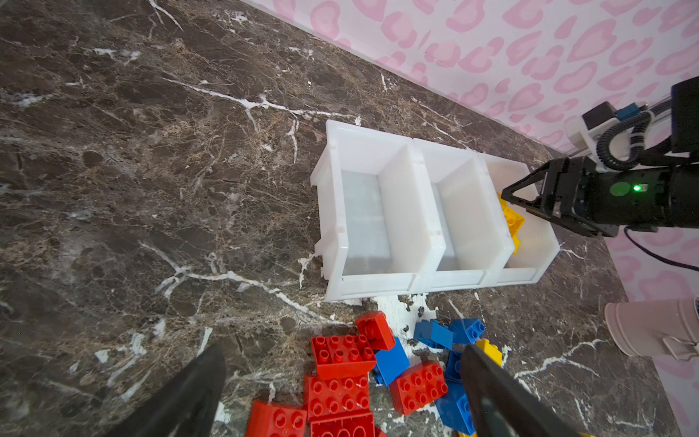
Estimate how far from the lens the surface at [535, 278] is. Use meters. 0.387
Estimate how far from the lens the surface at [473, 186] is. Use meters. 0.353
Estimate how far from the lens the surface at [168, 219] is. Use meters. 0.250
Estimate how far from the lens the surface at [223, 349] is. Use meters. 0.229
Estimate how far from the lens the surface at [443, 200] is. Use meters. 0.402
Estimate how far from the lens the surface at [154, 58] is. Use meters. 0.307
